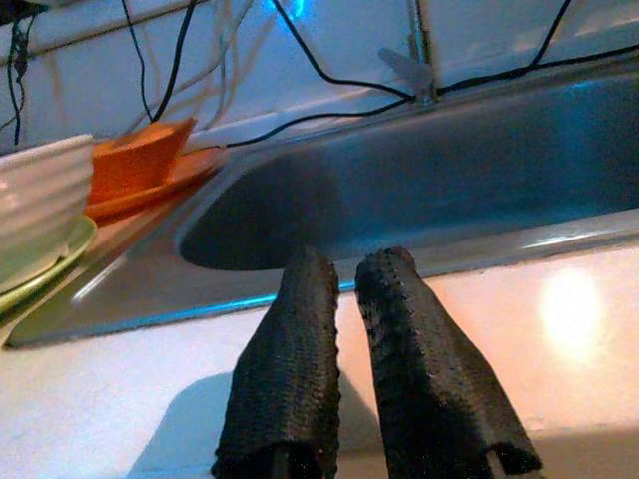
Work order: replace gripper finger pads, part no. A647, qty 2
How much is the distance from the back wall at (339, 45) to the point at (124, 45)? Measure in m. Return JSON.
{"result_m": 0.297}
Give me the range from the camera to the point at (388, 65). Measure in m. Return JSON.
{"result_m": 0.478}
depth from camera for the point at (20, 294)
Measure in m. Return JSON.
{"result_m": 0.212}
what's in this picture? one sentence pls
A gripper with two dark textured fingers is over a pale countertop in front of a metal sink, with some dishes stacked to the left.
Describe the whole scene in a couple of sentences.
A metal sink basin is set into a light, shiny countertop, with a pale wall and several dark cables behind it. On the left are a white bowl on a greenish plate and some orange dishware. Two dark gripper fingers reach in from the bottom of the frame.
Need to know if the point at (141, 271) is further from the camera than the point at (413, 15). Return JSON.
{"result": false}
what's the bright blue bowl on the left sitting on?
The bowl is white, and it's on a greenish plate.
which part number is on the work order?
A647
